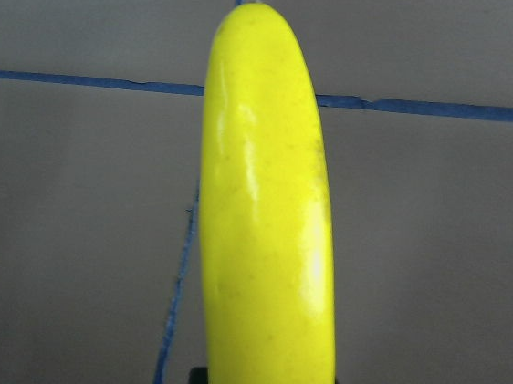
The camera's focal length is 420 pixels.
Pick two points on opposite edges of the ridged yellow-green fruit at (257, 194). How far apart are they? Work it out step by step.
Actual size ≈ 3.8 cm
Edges: (201, 198), (328, 191)
Size in the image = √((328 - 201)² + (198 - 191)²) = 127 px
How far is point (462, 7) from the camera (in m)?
0.31
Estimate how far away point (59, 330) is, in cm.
42.7
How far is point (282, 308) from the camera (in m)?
0.11
